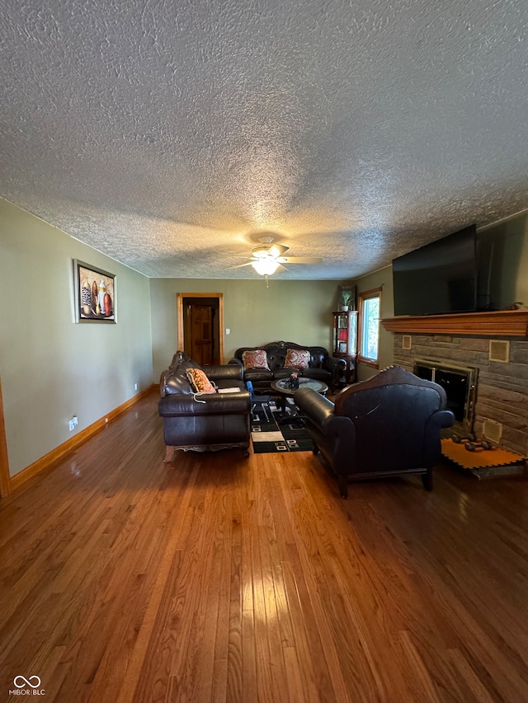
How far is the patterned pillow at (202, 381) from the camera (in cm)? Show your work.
Edge pixels: (189, 368), (208, 394)
Real span: about 38.0 cm
Span in pixels = sqrt((208 - 189)^2 + (394 - 368)^2) = 32 px
Focal length: about 280 px
Depth = focal length * real span / span in pixels = 280 * 38.0 / 32 = 332.5 cm
